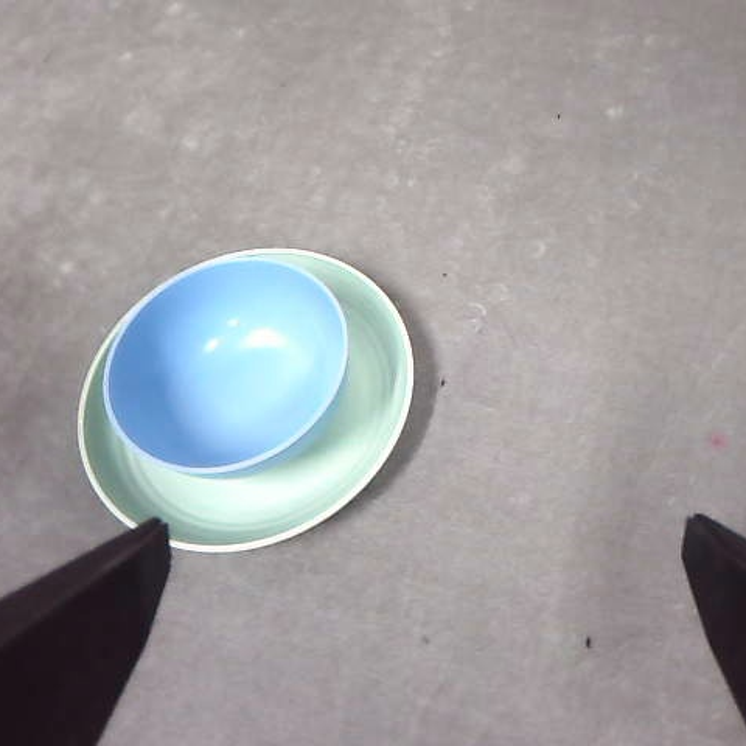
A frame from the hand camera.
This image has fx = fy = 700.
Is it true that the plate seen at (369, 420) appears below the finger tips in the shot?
no
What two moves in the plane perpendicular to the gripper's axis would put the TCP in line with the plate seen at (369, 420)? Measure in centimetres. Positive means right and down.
(-3.5, 10.9)
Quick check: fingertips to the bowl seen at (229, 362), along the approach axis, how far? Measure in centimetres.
31.8
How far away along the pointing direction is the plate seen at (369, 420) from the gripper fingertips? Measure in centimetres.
27.9
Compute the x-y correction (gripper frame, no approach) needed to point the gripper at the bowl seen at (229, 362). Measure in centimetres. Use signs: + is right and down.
(-12.7, 8.6)
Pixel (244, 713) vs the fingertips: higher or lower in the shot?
lower
